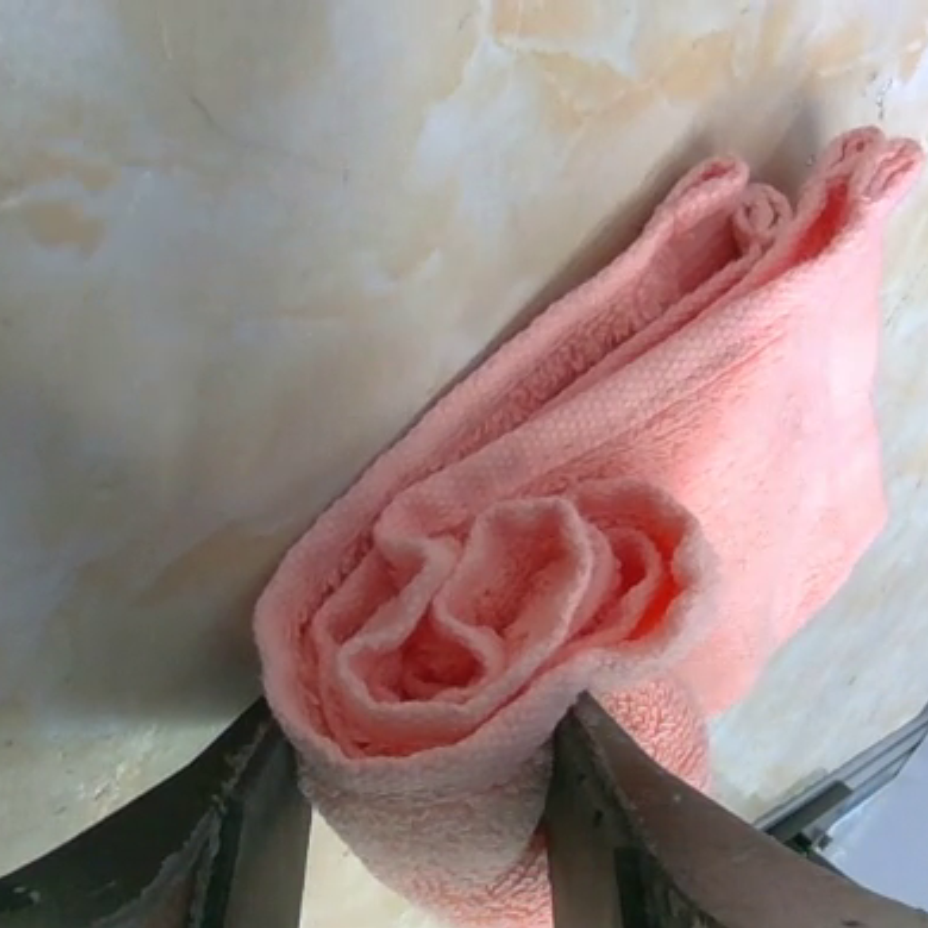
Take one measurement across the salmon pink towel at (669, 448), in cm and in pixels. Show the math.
Real size ~ 12.8 cm
Opposite edges: (359, 859), (904, 138)
Size in pixels = sqrt((904 - 359)**2 + (859 - 138)**2) = 904 px
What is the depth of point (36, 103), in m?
0.078
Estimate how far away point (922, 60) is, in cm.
17.1
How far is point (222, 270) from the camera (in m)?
0.099
